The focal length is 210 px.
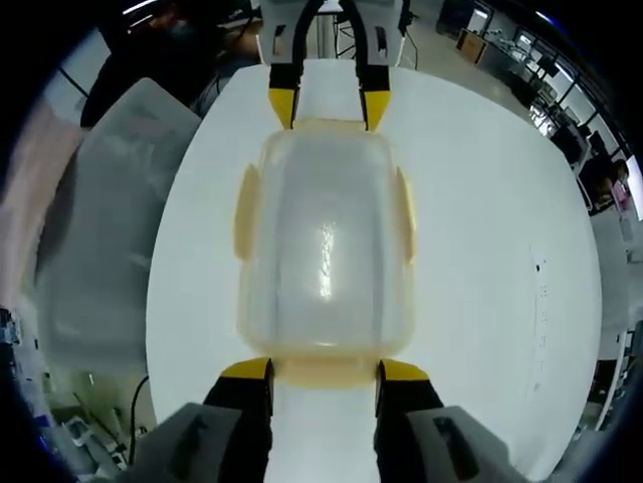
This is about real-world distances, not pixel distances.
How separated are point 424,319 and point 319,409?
0.477 ft

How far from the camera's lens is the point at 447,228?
226 millimetres

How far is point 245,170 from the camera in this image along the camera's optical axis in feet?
0.813

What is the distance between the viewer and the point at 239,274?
8.44 inches

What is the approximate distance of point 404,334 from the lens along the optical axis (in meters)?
0.196

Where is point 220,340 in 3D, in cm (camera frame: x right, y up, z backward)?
(-11.0, -9.0, -19.6)

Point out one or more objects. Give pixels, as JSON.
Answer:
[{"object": "container", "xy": [327, 251]}]

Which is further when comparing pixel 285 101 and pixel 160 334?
pixel 160 334

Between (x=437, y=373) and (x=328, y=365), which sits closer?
(x=328, y=365)

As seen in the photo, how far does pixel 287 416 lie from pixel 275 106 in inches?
11.54

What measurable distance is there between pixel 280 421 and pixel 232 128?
409 millimetres

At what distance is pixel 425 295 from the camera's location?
20.7cm

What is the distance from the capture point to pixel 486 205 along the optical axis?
0.236m

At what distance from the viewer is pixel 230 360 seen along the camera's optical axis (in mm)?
191

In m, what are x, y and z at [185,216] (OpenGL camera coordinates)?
(-0.181, 0.053, -0.234)

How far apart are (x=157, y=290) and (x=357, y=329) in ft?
0.807

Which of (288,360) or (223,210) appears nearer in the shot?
(288,360)

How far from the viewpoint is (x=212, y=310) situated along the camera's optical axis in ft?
0.671
